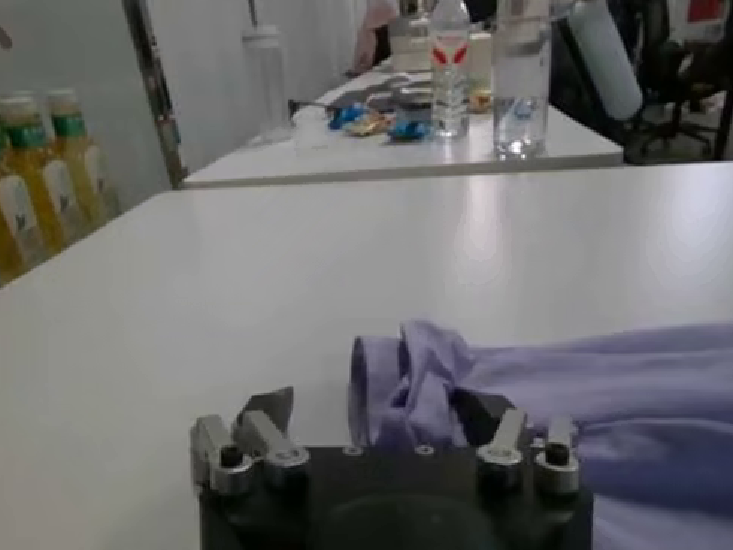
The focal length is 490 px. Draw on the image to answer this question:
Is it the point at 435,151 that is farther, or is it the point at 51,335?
the point at 435,151

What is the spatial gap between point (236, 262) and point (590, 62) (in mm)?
2026

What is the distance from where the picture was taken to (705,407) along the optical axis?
0.206 m

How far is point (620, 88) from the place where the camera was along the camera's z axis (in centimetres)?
199.5

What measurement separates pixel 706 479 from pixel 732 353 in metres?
0.060

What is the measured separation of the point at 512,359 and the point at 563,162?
1.366 feet

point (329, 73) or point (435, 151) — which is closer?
point (435, 151)

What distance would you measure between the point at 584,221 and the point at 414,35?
73.22 inches

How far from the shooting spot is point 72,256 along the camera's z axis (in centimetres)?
44.9

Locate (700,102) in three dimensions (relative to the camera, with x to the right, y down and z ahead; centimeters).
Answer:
(240.7, -124.0, 362.7)

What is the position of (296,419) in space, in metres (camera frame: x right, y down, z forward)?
(-0.034, 0.069, 0.233)

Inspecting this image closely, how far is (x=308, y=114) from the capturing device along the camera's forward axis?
1.186m

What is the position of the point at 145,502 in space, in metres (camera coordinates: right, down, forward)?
(-0.090, 0.092, 0.194)

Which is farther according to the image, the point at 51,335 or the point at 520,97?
the point at 520,97

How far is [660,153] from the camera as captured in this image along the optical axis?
3332mm

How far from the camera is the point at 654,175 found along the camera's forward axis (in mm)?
504

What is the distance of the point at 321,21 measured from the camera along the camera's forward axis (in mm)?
4164

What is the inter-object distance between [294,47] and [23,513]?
12.241 ft

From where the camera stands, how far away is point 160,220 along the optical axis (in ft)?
1.726

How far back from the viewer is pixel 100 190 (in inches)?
27.80

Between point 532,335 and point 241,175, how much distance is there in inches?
20.42

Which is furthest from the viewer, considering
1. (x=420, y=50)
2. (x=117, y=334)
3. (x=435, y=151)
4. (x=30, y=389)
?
(x=420, y=50)

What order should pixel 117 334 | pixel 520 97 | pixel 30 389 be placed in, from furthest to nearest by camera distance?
pixel 520 97
pixel 117 334
pixel 30 389
